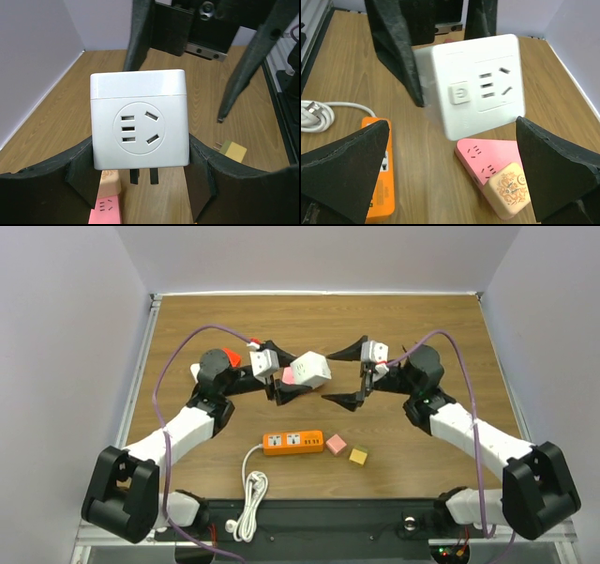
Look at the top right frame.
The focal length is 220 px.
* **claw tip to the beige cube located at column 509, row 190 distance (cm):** 20
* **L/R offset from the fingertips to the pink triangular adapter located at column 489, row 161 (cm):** right 6
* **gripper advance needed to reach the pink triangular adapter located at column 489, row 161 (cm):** 8
